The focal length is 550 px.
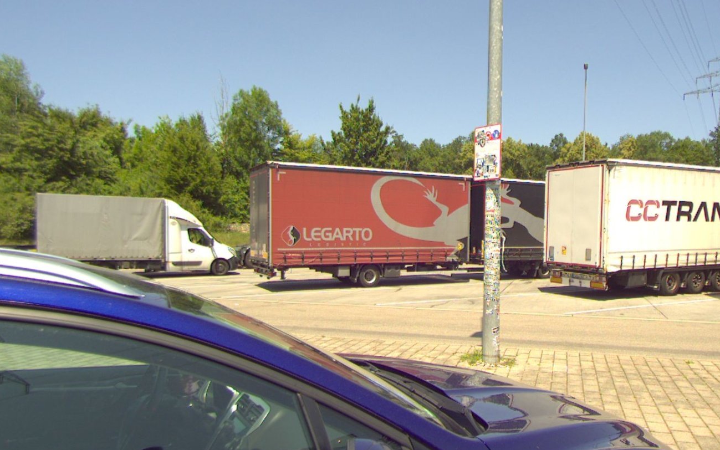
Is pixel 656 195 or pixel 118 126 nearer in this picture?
pixel 656 195

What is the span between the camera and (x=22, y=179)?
37952 mm

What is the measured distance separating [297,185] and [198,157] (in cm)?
2294

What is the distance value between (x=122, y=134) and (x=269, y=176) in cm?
3667

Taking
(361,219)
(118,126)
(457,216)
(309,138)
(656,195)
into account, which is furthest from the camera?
(118,126)

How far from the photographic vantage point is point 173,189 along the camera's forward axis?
127 ft

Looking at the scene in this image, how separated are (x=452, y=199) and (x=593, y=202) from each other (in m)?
6.12

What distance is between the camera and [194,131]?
150 ft

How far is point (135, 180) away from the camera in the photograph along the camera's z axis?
38337 mm

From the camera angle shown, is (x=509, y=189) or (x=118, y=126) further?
(x=118, y=126)

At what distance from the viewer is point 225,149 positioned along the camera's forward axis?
142 feet

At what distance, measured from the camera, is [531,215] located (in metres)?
22.3

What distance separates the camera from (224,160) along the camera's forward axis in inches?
1840

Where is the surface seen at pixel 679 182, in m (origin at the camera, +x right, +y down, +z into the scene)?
(10.21, -1.33, 16.54)

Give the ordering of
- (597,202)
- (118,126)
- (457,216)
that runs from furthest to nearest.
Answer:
(118,126) > (457,216) > (597,202)

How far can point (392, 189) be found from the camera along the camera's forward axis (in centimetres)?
1959

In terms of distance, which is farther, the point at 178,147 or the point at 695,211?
the point at 178,147

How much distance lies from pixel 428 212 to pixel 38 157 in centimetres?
3016

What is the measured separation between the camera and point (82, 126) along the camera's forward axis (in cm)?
4780

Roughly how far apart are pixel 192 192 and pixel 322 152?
11.5m

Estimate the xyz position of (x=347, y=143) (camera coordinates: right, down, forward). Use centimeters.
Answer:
(-91, -622, 4418)

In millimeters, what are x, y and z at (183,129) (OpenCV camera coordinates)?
(-12047, -6264, 39745)

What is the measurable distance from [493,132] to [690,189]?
13.9 meters
